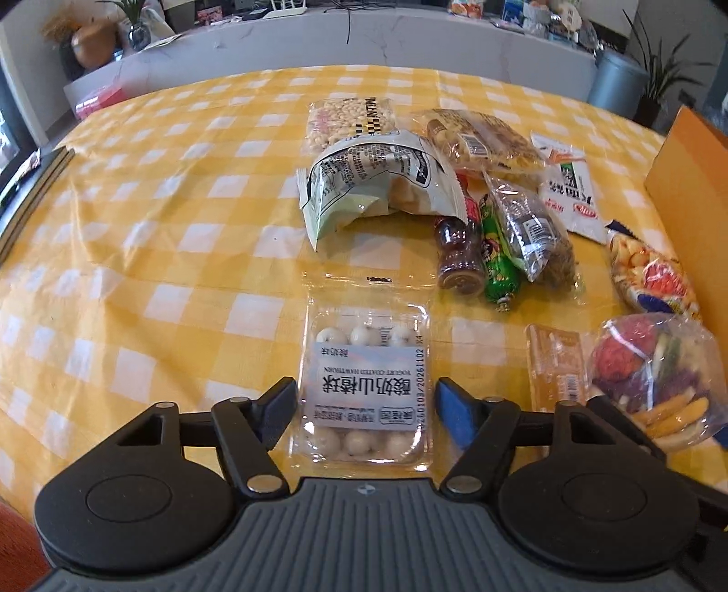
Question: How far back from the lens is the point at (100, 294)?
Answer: 18.6 cm.

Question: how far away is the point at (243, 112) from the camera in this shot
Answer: 32.1 cm.

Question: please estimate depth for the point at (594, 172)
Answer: 26.9 cm.

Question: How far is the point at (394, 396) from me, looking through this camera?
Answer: 13.3 cm.

